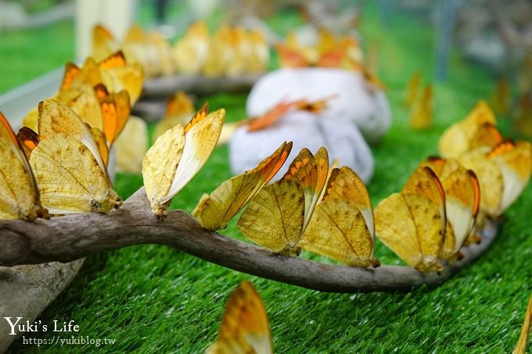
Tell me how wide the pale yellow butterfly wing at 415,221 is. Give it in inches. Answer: 1.4 inches
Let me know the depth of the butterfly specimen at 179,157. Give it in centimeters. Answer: 40.3 centimeters
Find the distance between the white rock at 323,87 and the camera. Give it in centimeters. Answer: 79.0 centimeters
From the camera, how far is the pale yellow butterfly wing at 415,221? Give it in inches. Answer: 18.2 inches
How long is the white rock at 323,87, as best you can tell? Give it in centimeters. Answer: 11.4 centimeters
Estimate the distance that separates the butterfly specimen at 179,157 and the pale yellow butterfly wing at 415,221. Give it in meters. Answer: 0.129 meters
